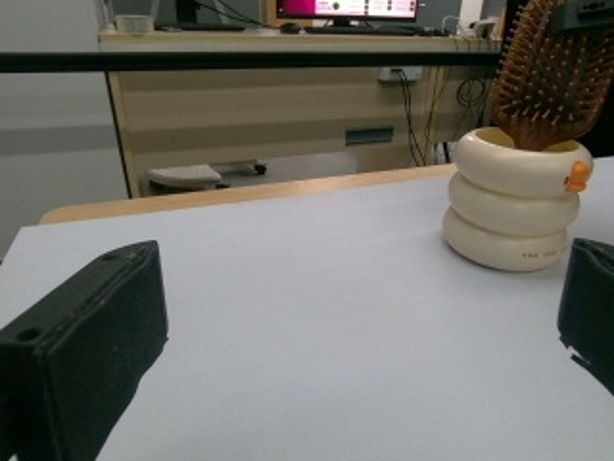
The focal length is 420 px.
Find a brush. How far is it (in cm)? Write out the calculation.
Pixel: (557, 66)
Edge pixels: (502, 63), (605, 93)
Size in pixels = sqrt((605 - 502)**2 + (93 - 63)**2) = 107 px
True size ~ 7.9 cm
Distance from the camera = focal length * true size / size in pixels = 420 * 7.9 / 107 = 31.0 cm
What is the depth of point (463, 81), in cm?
169.9
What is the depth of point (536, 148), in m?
0.334
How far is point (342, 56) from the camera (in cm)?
114.4
